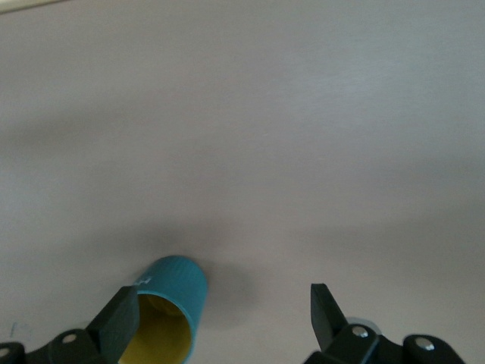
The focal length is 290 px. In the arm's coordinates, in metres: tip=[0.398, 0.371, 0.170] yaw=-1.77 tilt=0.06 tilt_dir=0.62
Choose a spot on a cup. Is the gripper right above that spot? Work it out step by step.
Cup: pixel (172, 286)
Spot straight below the gripper: (240, 224)
Offset right in the picture ≈ -0.059 m
Offset up in the picture ≈ -0.041 m
Picture right, in the arm's axes = (cos(yaw), sin(yaw)) = (cos(-1.77), sin(-1.77)) = (-0.198, -0.980)
Picture up, in the arm's axes = (-sin(yaw), cos(yaw)) = (0.980, -0.198)
Move = offset right · picture right + offset up · picture up = -0.059 · (-0.198, -0.980) + (-0.041) · (0.980, -0.198) = (-0.028, 0.066) m
New position = tip + move = (0.398, 0.371) + (-0.028, 0.066) = (0.370, 0.437) m
Length of the move = √((-0.028)² + 0.066²) = 0.072 m
Lined up (within 0.02 m)? 0.072 ≥ 0.02, so no
